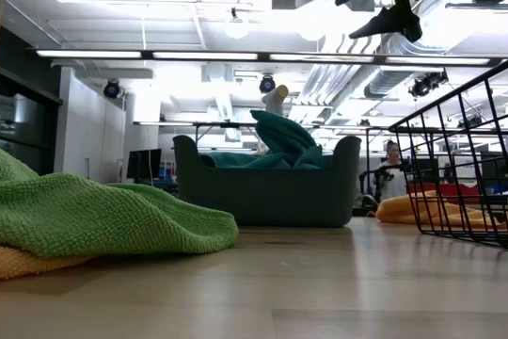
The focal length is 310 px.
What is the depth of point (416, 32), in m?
0.476
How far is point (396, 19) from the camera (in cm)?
46.3
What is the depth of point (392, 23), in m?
0.463
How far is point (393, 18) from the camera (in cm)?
46.7
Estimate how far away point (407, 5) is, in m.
0.468
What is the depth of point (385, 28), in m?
0.472
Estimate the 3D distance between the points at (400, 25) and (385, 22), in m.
0.023
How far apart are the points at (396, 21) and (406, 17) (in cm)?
3.9
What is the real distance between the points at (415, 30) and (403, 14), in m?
0.031
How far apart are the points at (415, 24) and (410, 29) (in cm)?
0.9
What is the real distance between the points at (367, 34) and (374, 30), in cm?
1.2
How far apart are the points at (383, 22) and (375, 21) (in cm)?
1.4
